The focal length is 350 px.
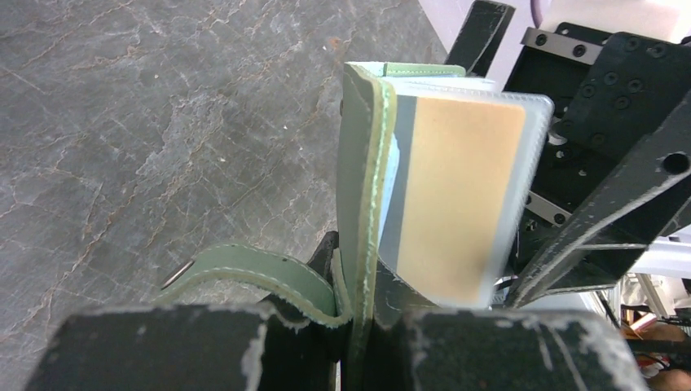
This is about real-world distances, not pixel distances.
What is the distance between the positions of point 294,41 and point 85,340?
0.370 m

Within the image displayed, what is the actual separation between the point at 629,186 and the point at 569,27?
0.097 m

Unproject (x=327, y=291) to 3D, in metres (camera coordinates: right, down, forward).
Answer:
(-0.006, 0.024, 0.088)

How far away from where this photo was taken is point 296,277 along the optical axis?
84mm

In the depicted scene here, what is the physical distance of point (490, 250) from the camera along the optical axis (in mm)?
141

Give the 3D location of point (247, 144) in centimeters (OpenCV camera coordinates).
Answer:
(-8.7, -4.3, 29.3)

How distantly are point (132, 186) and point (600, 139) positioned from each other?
0.885 ft

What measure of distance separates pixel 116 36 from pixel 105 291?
17.4 centimetres

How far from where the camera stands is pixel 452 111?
11.7 centimetres

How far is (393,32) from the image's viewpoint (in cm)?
49.4

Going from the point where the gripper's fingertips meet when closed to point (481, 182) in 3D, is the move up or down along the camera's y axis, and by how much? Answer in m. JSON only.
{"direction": "up", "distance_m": 0.024}

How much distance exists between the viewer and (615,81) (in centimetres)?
15.7

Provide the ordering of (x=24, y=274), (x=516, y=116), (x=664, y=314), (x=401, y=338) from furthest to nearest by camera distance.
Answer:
(x=664, y=314) → (x=24, y=274) → (x=516, y=116) → (x=401, y=338)

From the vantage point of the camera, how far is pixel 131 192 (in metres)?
0.227

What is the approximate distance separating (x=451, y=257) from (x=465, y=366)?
11.4 cm

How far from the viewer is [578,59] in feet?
0.567

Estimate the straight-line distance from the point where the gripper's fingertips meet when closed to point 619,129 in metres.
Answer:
0.135

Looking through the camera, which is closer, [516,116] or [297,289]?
[297,289]

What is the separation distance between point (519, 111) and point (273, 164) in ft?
0.741

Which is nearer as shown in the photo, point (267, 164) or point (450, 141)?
point (450, 141)

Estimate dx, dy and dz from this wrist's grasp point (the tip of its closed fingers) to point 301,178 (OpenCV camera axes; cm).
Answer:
(-4.4, -3.5, 17.2)

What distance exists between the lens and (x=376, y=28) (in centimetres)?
46.9

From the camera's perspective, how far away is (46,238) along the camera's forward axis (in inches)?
7.62

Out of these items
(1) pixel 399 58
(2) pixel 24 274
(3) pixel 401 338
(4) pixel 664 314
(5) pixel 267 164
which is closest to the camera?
(3) pixel 401 338

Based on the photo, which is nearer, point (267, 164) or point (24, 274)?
point (24, 274)

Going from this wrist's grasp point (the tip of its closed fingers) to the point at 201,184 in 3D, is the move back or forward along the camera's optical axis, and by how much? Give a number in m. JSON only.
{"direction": "forward", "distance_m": 0.110}

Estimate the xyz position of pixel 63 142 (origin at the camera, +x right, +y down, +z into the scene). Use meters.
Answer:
(-0.173, -0.032, 0.209)
